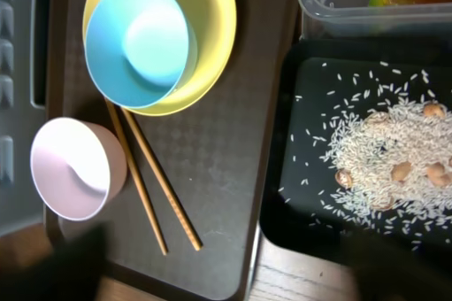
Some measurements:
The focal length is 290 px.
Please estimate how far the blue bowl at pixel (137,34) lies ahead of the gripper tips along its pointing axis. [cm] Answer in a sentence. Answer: Along where the gripper points, the separation between its tips and the blue bowl at pixel (137,34) is 27.4 centimetres.
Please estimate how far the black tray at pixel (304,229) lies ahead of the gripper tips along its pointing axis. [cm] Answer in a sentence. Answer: Along where the gripper points, the separation between its tips and the black tray at pixel (304,229) is 15.6 centimetres.
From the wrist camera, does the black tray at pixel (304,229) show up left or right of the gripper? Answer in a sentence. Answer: Relative to the end effector, the black tray at pixel (304,229) falls on the right.
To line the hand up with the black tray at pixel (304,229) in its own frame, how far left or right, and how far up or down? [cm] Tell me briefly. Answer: Go 8.0 centimetres to the right and 13.2 centimetres down.
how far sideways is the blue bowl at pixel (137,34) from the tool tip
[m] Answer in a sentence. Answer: To line the gripper up with the blue bowl at pixel (137,34), it needs to move 0.101 metres to the left.
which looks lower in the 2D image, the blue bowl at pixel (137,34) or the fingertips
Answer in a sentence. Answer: The fingertips are lower in the 2D image.
